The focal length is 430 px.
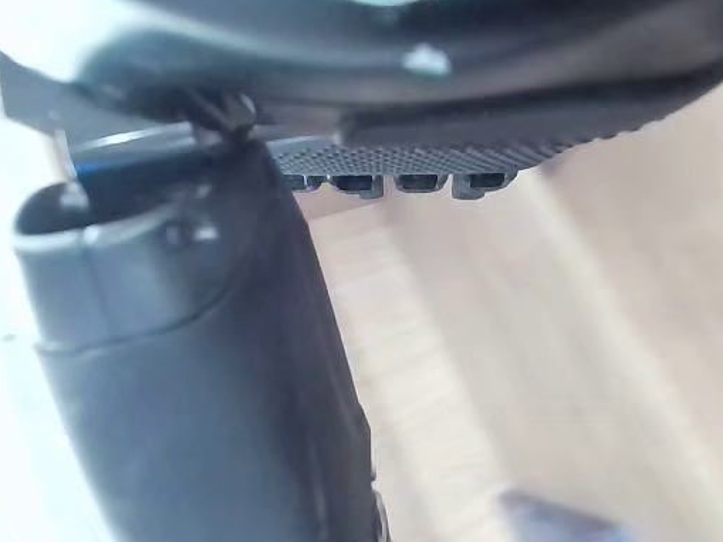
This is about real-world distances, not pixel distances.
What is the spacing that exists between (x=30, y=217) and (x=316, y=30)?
37mm

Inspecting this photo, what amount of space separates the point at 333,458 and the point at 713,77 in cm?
7.7

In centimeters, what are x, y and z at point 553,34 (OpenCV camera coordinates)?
(2.3, -2.8, 5.1)

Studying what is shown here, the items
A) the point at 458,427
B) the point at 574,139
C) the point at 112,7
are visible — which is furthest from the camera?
the point at 458,427

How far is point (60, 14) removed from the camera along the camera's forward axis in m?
0.045

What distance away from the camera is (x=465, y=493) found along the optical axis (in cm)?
59.2

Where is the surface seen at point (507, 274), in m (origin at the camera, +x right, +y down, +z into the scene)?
(0.177, 0.005, 0.523)

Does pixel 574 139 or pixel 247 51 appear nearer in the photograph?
pixel 247 51

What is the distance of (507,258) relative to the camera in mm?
515

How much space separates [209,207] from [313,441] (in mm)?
35

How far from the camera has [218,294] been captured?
5.0cm

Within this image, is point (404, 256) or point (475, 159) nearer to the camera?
point (475, 159)

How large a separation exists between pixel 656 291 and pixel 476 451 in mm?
353

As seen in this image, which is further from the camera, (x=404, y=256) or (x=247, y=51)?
(x=404, y=256)

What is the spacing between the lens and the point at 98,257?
0.046m

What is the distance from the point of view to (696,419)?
0.377m

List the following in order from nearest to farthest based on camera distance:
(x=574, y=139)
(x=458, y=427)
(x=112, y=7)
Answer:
1. (x=112, y=7)
2. (x=574, y=139)
3. (x=458, y=427)

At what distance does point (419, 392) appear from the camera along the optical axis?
620 millimetres

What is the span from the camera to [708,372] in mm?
351

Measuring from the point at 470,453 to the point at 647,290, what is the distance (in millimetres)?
349

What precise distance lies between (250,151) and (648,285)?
1.343ft

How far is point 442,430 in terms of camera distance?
0.610 metres

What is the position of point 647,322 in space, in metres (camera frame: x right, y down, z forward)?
(0.253, 0.046, 0.386)
